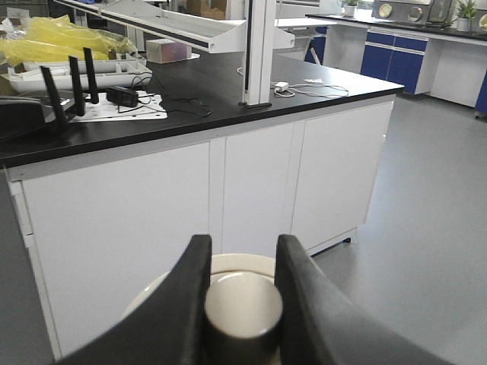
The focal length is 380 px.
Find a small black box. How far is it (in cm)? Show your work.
Position in the image: (122, 96)
Edges: (106, 94), (138, 98)
Apparent size = sqrt((138 - 106)^2 + (98 - 94)^2) = 32 px
Physical size ≈ 10.1 cm
Depth = focal length * physical size / apparent size = 380 * 10.1 / 32 = 119.9 cm
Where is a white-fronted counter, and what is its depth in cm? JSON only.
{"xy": [227, 174], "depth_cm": 123.1}
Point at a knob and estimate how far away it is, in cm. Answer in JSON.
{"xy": [243, 308], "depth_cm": 9.3}
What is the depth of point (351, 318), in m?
0.08
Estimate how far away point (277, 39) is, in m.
1.23
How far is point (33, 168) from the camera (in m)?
0.88
